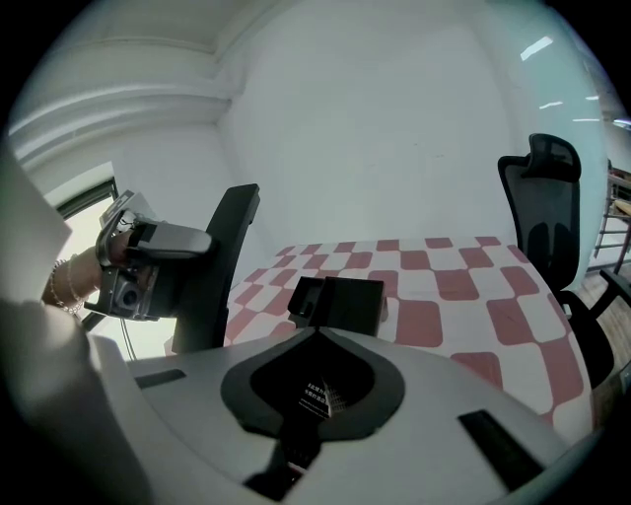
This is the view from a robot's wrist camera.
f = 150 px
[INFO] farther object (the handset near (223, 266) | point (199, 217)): point (199, 217)
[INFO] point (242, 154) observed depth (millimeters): 1159
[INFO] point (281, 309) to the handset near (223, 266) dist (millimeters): 222
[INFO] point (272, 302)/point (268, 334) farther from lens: point (272, 302)
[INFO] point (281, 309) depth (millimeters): 310
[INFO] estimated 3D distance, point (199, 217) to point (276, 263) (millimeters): 1075
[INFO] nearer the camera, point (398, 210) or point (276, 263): point (276, 263)
